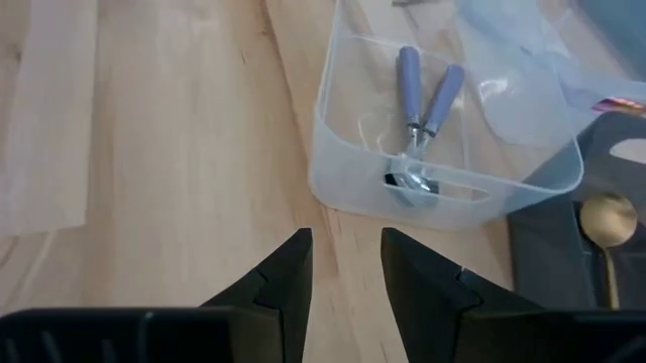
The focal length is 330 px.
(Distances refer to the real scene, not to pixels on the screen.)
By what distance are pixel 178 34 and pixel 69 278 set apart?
0.197 meters

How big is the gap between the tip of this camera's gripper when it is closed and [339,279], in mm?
98

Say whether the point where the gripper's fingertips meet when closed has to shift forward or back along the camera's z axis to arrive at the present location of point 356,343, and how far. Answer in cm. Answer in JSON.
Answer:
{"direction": "forward", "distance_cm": 7.4}

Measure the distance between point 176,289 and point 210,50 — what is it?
18.6 cm

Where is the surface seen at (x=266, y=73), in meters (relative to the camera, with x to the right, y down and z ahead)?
(-0.044, -0.089, 0.264)

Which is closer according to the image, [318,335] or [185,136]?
[318,335]

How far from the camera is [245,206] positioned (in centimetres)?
20.9

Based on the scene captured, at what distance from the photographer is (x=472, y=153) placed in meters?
0.263

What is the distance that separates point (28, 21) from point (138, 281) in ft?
0.733

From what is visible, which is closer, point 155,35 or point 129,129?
point 129,129

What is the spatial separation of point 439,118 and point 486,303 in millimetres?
228

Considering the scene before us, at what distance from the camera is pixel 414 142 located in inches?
10.14

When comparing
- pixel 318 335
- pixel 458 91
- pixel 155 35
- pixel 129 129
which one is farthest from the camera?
pixel 458 91

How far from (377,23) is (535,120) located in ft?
0.568

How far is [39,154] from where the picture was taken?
201 mm

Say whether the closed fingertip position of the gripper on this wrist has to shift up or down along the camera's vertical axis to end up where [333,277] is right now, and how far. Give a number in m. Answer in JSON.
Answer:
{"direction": "down", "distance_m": 0.039}

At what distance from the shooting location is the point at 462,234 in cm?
22.8

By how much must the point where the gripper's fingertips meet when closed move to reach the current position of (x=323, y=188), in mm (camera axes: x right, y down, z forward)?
(-9, -15, 103)

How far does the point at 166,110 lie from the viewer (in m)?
0.231

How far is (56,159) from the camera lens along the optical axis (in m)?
0.201

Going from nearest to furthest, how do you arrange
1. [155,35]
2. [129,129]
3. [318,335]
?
[318,335] < [129,129] < [155,35]

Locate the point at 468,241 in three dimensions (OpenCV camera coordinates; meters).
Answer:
(0.102, 0.041, 0.226)

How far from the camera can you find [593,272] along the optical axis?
227mm

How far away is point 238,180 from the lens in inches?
8.52

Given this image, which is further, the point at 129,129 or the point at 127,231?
the point at 129,129

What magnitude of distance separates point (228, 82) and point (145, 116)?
6.5 cm

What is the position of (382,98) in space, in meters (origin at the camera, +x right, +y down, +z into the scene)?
(0.051, -0.071, 0.274)
